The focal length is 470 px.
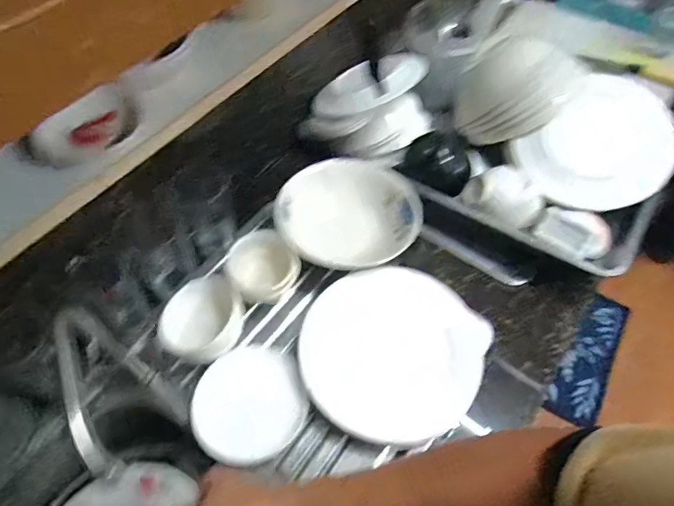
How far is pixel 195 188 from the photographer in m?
0.705

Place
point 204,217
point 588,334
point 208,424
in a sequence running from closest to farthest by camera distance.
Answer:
point 208,424 → point 204,217 → point 588,334

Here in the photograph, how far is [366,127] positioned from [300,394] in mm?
462

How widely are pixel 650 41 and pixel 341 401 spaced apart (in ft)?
3.295

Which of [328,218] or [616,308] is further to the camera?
[616,308]

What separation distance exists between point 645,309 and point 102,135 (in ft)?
5.805

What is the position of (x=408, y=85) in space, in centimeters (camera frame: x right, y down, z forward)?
(12.0, -27.9, 78.5)

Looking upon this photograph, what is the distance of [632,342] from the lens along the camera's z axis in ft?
5.541

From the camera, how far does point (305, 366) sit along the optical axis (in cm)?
62.9

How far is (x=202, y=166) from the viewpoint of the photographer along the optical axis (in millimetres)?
709

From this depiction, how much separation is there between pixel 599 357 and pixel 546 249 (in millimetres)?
977

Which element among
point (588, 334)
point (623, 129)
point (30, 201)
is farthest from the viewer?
point (588, 334)

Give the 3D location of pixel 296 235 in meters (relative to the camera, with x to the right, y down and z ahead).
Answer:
(-0.065, -0.029, 0.746)

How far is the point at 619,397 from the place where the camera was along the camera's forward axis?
5.782 feet

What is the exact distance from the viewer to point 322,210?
0.768 m

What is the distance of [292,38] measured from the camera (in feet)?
1.641

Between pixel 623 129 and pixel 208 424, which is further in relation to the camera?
pixel 623 129

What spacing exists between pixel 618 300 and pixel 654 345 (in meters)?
0.188

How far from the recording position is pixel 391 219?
769 mm

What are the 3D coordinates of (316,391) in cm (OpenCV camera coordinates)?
(-2.8, 18.2, 61.9)

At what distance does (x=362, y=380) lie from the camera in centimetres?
63.8

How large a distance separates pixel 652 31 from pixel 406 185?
0.696 metres
